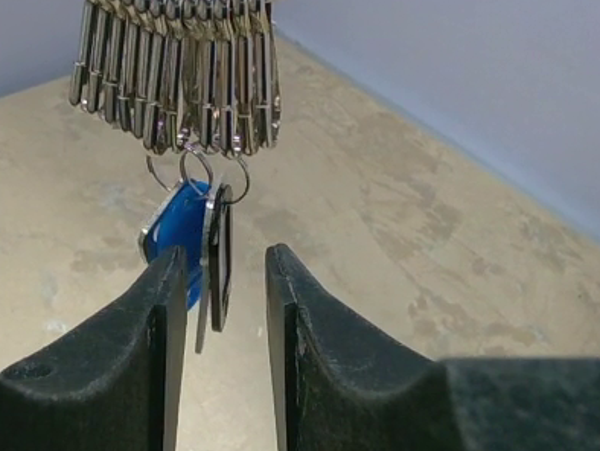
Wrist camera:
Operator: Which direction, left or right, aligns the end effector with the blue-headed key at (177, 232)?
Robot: left
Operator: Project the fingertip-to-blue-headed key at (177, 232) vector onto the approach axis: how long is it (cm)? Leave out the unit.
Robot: 0.6
